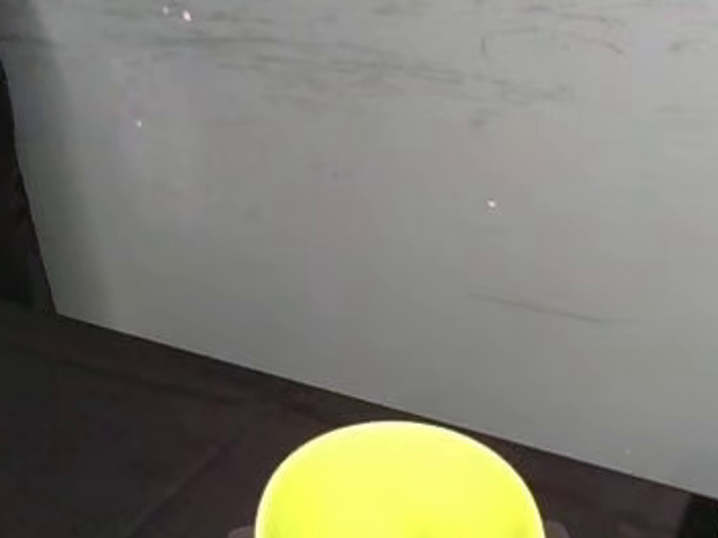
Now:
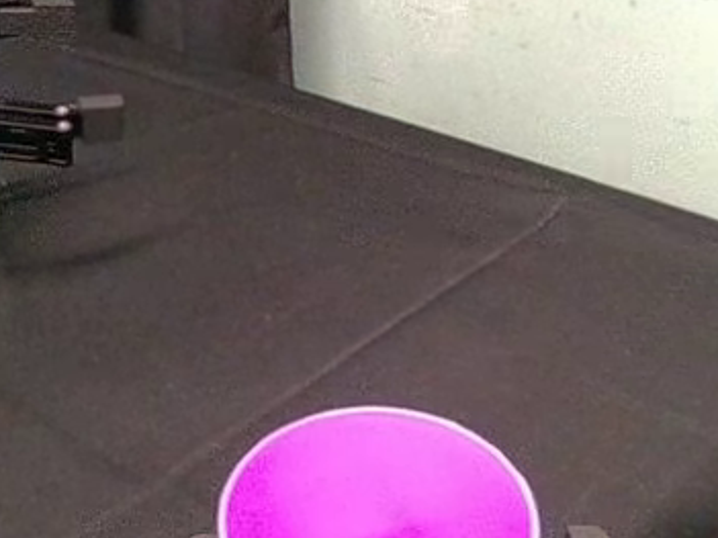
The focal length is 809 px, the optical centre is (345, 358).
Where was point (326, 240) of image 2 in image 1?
[18, 495]
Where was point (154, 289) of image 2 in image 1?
out of view
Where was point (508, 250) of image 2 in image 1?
[194, 476]
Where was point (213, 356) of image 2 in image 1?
out of view
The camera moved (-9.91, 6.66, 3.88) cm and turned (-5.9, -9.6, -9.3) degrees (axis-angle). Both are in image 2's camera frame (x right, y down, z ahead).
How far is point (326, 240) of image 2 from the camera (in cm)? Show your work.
Match in image 1: (18, 495)
Lens distortion: small
With the camera's turn undone = (18, 495) rotated by (5.9, 9.6, 9.3) degrees = (159, 365)
Parallax in x = 159 - 326 = -167 px
Pixels from centre = 159 - 345 = -186 px
Depth = (focal length * move right - pixels from centre * move ahead) / parallax = (809 * (-9.91) - (-186) * 3.88) / (-167) = (-8017.19 - (-721.68)) / (-167) = -7295.51 / (-167) = 43.7 cm
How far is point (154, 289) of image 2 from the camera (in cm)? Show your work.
Match in image 1: out of view, so can't triangulate
Estimated depth ~ 38.7 cm
